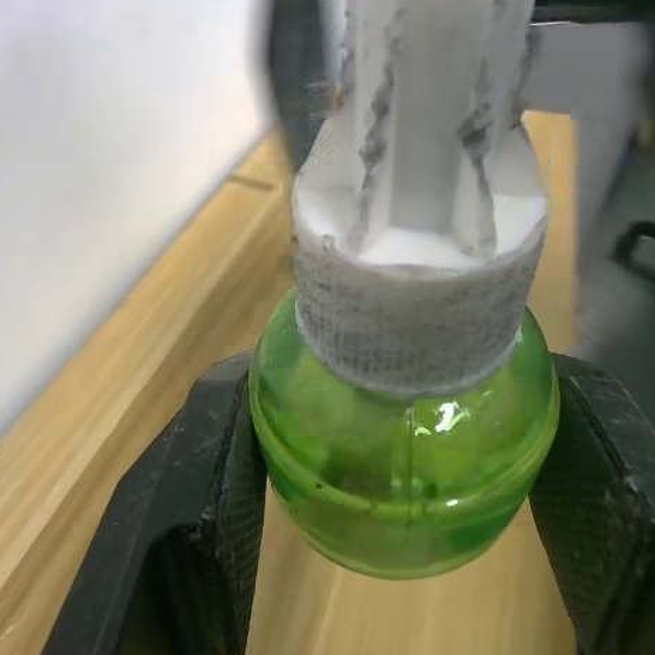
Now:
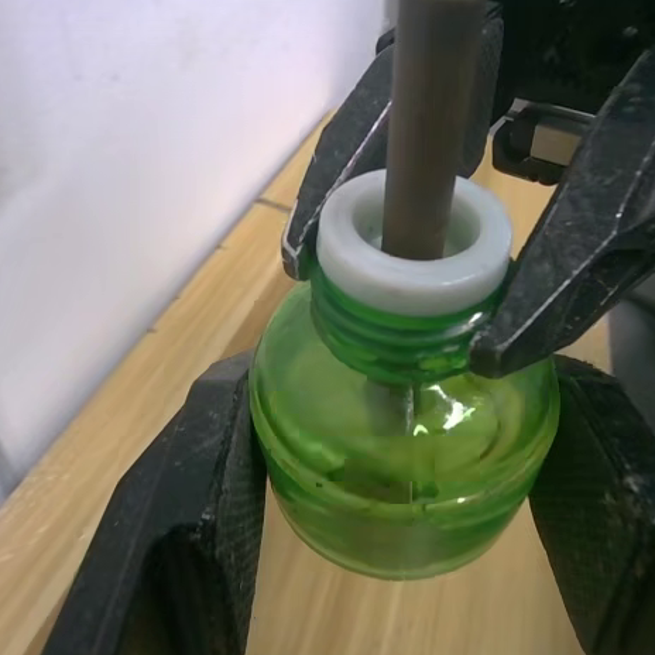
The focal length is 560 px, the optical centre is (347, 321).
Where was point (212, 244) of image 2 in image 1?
[185, 221]
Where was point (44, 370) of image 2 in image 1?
[12, 339]
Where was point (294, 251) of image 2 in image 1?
moved
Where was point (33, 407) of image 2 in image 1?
[3, 375]
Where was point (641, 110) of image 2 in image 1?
moved
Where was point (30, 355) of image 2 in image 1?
out of view
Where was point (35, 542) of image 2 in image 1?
[6, 499]
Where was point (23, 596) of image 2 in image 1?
out of view
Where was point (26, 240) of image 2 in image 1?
out of view
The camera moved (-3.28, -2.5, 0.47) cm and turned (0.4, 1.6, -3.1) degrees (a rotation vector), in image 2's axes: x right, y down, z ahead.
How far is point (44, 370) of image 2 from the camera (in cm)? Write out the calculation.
Same point in image 1: (12, 339)
Lens distortion: small
Corrected for the turn = (12, 339) rotated by (-0.4, -1.6, 3.1) degrees = (-10, 324)
Shift in x = -10 − 44 = -54 px
Pixels from centre = -10 − 347 = -357 px
Depth = (focal length × move right − pixels from centre × move ahead) ÷ shift = (560 × (-3.28) − (-357) × 0.47) ÷ (-54) = (-1836.8 − (-167.79)) ÷ (-54) = -1669.01 ÷ (-54) = 30.9 cm
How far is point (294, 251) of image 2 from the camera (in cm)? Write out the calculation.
Same point in image 1: it moved, so can't triangulate
Estimated depth ≈ 8.0 cm
